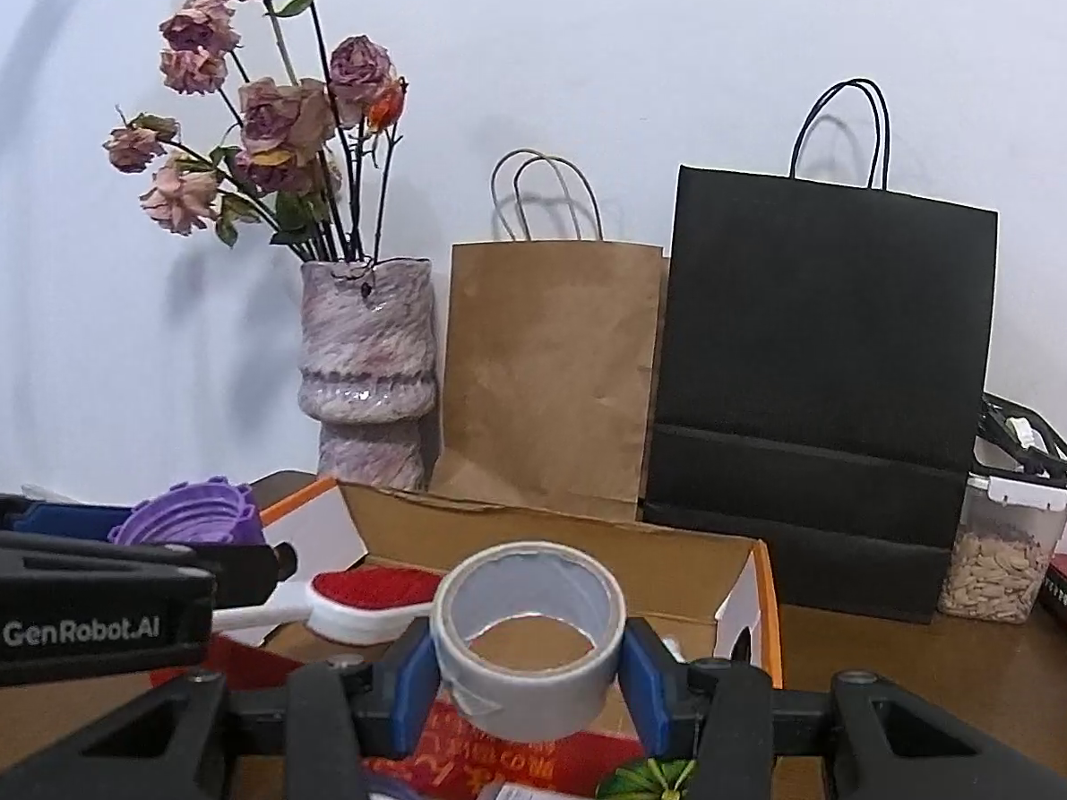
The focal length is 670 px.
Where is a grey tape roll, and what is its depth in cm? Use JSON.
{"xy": [526, 579], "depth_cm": 15.6}
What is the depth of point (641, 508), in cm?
56.1
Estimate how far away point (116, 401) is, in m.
0.88
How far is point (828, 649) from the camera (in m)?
0.43
